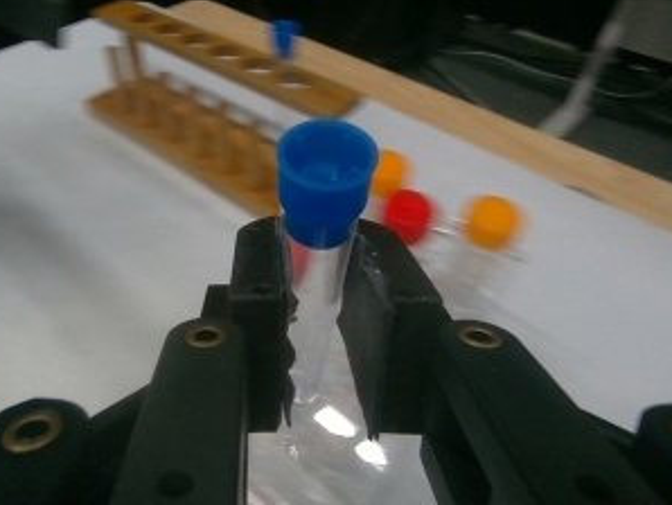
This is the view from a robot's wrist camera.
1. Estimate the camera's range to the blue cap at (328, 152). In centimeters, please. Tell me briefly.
The blue cap at (328, 152) is at a depth of 6.9cm.
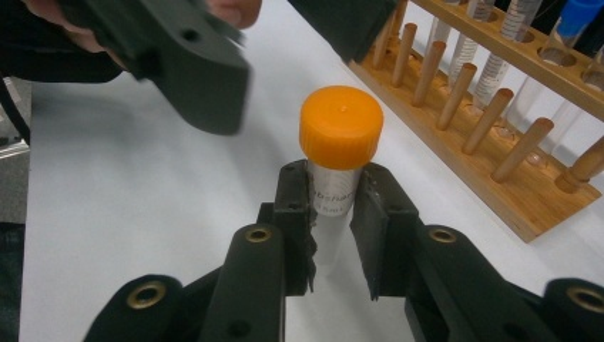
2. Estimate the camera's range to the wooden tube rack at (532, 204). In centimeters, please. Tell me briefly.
The wooden tube rack at (532, 204) is at a depth of 21.2cm.
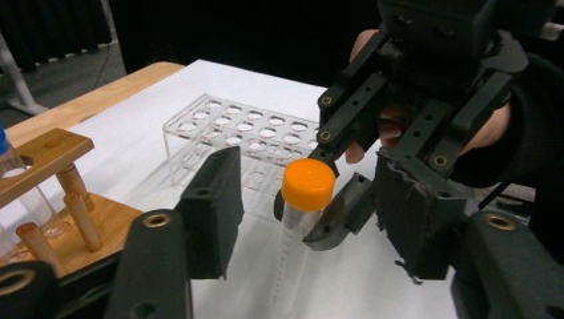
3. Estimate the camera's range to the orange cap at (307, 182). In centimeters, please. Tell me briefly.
The orange cap at (307, 182) is at a depth of 11.1cm.
